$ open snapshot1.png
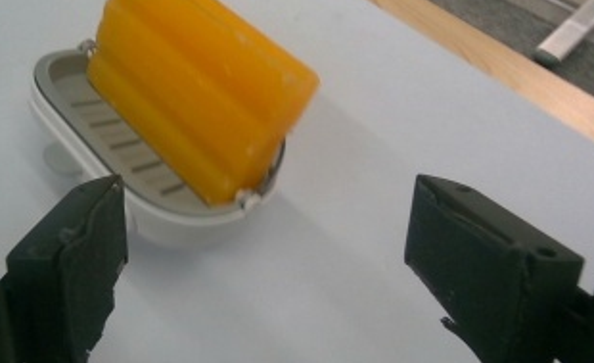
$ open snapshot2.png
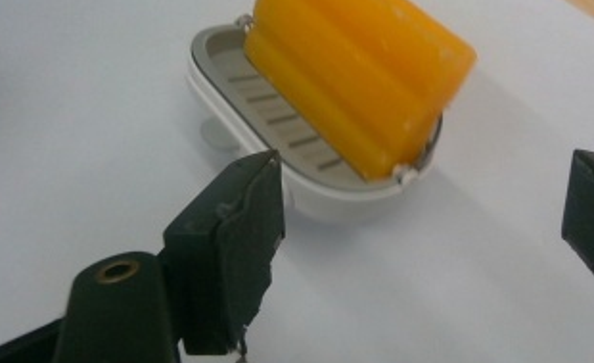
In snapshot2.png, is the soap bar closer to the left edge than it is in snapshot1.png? no
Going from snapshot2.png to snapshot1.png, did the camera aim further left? no
